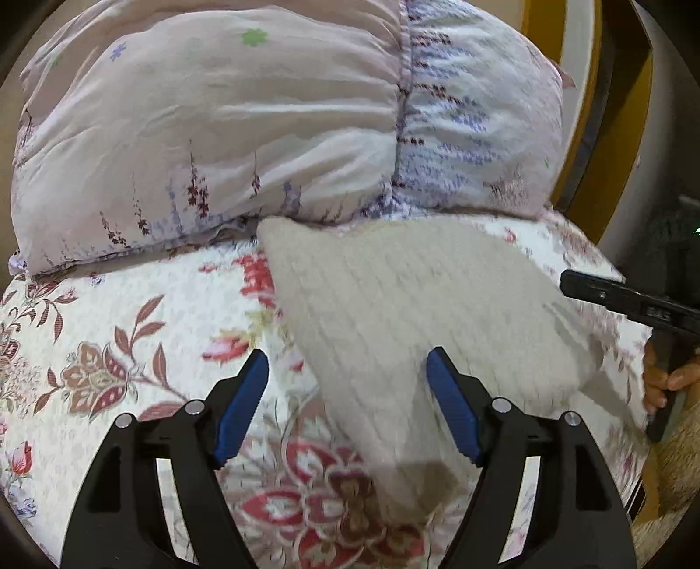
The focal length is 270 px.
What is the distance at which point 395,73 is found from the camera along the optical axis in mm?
256

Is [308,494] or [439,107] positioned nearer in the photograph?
[308,494]

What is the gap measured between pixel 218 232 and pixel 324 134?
148mm

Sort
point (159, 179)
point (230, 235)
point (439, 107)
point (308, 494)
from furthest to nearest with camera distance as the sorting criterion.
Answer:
point (439, 107) → point (230, 235) → point (159, 179) → point (308, 494)

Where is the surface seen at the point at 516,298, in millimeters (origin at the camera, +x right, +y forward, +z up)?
(130, 180, -10)

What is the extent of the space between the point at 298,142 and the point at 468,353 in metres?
0.23

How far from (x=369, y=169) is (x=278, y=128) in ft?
0.36

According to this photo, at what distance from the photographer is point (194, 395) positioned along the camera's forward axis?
0.460 feet

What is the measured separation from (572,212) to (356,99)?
1.87 m

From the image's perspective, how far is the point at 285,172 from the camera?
9.21 inches

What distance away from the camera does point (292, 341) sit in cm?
18.5

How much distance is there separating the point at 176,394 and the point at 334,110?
27.8 cm

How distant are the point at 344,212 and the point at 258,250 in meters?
0.10

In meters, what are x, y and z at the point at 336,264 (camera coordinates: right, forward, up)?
(-0.007, 0.173, 0.014)

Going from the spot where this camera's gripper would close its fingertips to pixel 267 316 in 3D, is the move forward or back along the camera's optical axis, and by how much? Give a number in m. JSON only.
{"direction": "forward", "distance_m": 0.067}

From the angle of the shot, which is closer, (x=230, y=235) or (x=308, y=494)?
(x=308, y=494)

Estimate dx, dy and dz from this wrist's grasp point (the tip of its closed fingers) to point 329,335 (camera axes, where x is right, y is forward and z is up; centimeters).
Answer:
(-0.9, 0.0, 1.0)

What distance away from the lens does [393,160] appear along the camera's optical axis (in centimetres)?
31.2

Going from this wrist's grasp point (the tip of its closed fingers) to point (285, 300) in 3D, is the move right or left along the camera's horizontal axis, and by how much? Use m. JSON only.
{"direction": "left", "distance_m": 0.037}

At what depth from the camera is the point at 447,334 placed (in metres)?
0.14

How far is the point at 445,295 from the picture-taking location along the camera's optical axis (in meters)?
0.17

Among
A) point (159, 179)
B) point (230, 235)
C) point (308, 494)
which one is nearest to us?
point (308, 494)

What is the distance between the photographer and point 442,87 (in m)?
0.28

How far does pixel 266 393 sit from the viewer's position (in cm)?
15.2

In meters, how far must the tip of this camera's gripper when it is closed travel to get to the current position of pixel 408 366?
0.03

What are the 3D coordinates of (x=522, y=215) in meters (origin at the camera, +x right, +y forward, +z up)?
(0.343, 0.437, 0.138)
